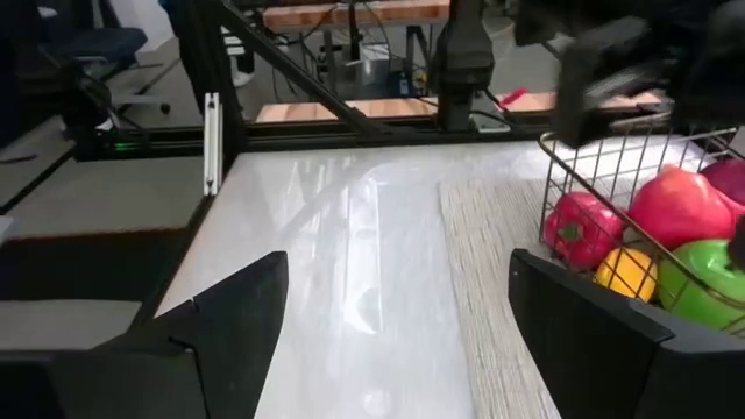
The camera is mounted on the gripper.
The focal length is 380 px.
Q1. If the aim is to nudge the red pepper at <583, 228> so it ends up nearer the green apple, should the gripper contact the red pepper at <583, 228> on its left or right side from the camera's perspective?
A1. Left.

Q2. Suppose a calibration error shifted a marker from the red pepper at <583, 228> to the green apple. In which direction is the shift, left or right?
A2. Right.

